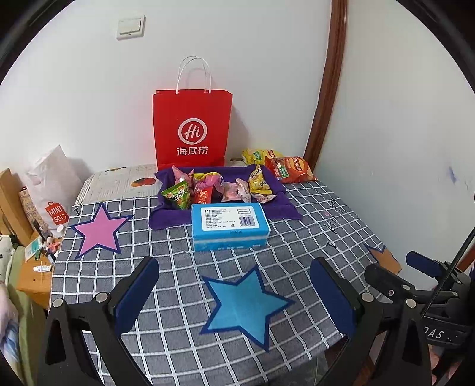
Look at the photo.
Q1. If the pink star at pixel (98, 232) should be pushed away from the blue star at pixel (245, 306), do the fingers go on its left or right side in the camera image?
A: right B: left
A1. A: right

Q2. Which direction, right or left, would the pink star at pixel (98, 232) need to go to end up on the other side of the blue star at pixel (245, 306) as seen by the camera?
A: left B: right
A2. B: right

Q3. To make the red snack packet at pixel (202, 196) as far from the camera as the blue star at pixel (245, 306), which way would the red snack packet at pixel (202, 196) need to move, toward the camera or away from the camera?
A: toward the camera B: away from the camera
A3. A: toward the camera

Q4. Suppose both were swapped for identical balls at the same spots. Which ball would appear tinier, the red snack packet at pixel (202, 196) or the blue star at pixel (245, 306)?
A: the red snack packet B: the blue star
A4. A: the red snack packet

